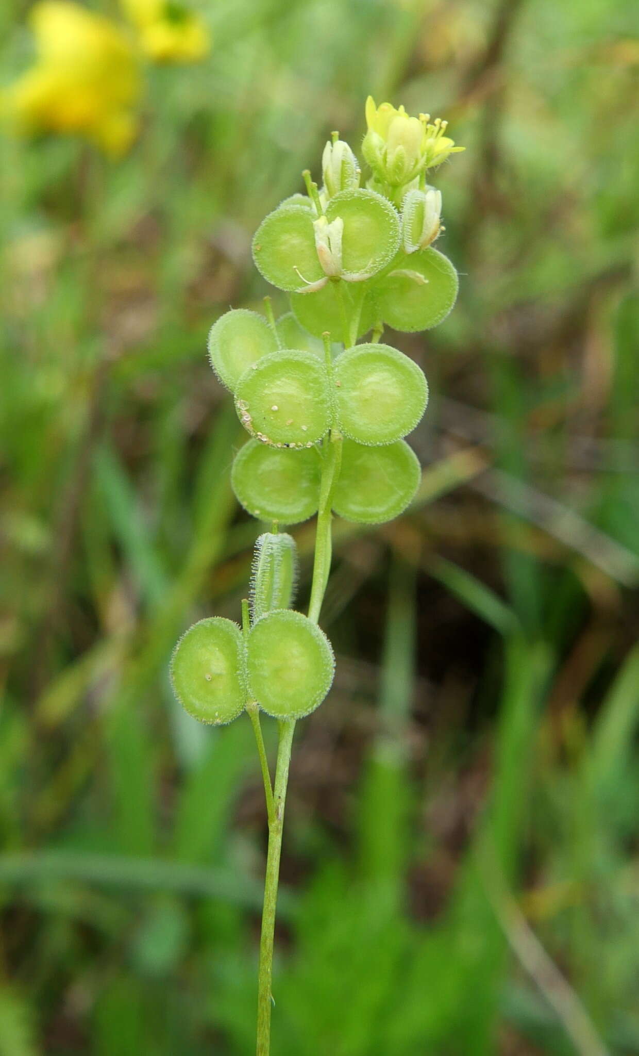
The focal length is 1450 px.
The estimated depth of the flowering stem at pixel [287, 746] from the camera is 8.0 centimetres.
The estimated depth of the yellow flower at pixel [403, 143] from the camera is 8.4 centimetres.
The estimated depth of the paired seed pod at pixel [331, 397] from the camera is 8.4 centimetres.
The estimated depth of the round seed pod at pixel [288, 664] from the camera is 8.3 centimetres.
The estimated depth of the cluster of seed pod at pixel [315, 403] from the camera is 8.3 centimetres.
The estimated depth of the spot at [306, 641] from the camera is 8.2 centimetres.
